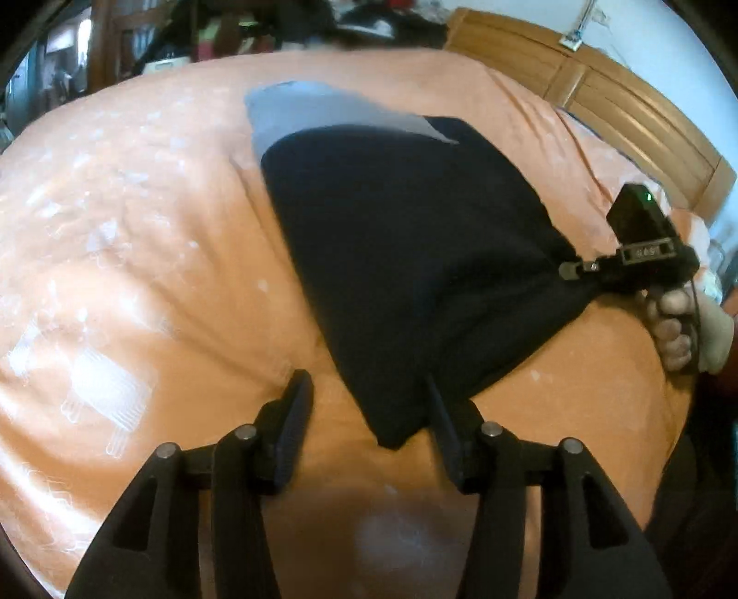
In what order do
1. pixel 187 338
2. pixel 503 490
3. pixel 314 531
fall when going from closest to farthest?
1. pixel 503 490
2. pixel 314 531
3. pixel 187 338

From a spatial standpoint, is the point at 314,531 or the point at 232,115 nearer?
the point at 314,531

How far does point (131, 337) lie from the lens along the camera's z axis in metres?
0.10

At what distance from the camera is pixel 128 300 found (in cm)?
11.3

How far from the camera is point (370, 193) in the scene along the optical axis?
17.8 centimetres

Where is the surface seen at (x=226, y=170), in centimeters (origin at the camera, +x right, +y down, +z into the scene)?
(-11.9, -11.6, 19.7)

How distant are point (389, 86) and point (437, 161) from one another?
504 mm

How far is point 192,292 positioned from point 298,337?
63mm

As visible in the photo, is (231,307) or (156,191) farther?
(156,191)

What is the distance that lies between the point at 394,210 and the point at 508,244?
3.47 inches

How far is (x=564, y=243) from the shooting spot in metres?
0.23

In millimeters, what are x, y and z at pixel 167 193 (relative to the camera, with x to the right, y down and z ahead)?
(-156, -89, 167)

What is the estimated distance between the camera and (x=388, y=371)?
12.1 cm

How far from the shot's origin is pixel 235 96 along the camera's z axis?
0.34m

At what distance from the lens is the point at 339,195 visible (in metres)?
0.18

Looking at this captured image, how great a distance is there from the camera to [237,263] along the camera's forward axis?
0.15 meters

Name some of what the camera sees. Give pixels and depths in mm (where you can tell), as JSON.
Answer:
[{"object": "dark navy garment", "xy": [415, 258], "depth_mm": 153}, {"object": "orange bedspread", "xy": [139, 231], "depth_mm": 140}, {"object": "wooden headboard", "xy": [623, 106]}]

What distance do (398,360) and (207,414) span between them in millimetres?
87
